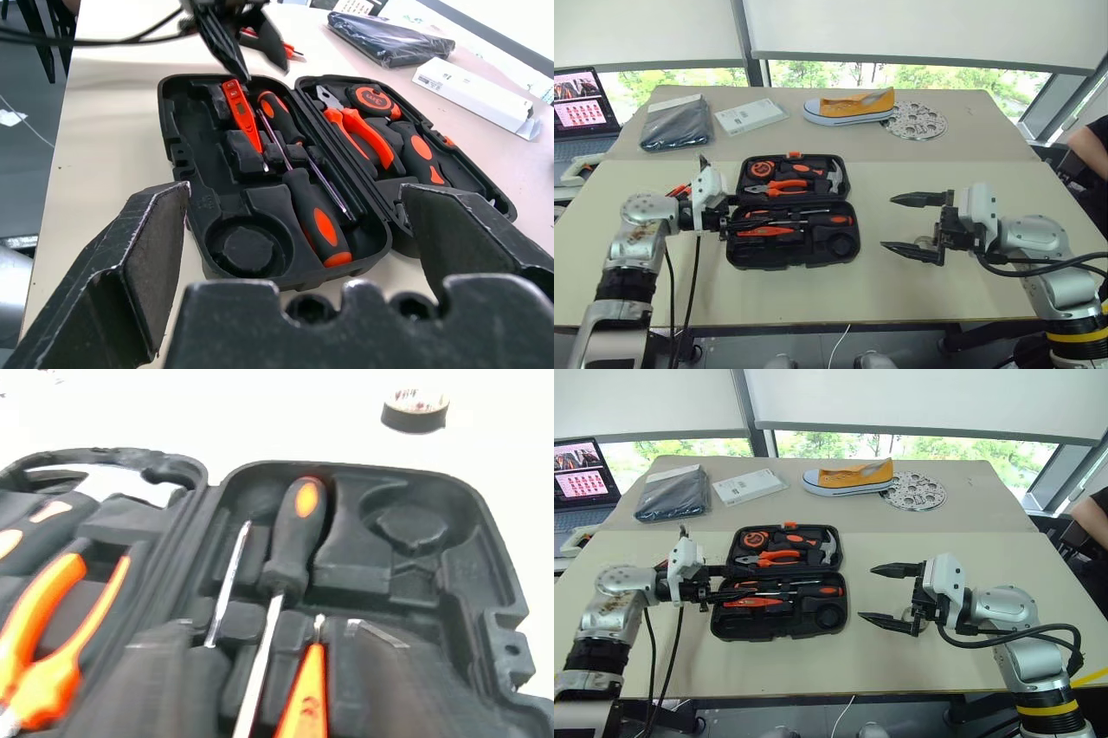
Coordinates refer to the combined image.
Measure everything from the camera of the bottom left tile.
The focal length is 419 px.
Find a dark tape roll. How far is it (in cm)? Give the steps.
Position in the image: (415, 410)
Endpoints: (384, 404), (445, 416)
Apparent size = √((445 − 384)² + (416 − 404)²) = 62 px
True size ≈ 4.7 cm
Distance = focal length × true size ÷ apparent size = 419 × 4.7 ÷ 62 = 31.8 cm
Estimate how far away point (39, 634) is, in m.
0.18
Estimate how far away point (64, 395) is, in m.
0.42
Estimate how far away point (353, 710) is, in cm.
14.7
